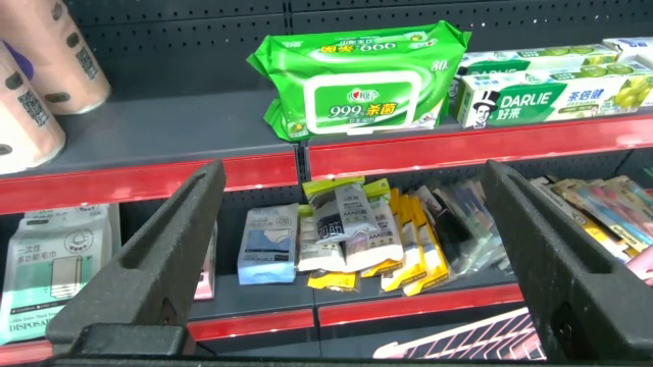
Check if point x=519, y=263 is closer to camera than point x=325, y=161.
yes

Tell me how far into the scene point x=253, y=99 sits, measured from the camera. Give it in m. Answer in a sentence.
The range from the camera to point x=253, y=99 is 0.460 m.

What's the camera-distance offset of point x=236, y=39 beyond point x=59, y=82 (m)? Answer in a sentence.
The range offset of point x=236, y=39 beyond point x=59, y=82 is 0.157 m.

